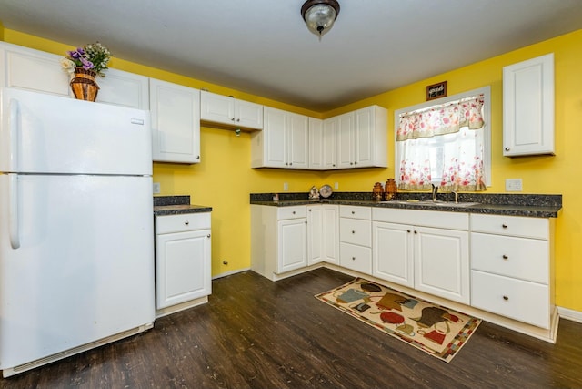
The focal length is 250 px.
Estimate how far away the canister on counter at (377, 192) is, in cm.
327.4
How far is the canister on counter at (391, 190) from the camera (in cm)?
321.7
